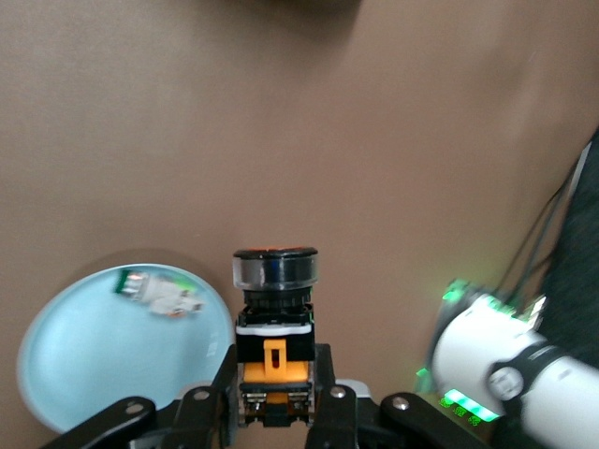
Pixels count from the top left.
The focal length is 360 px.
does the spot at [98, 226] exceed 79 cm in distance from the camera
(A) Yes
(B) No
B
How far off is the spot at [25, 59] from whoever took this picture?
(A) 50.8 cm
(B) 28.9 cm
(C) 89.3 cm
B
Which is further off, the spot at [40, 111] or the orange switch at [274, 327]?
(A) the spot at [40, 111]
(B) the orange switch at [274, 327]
A
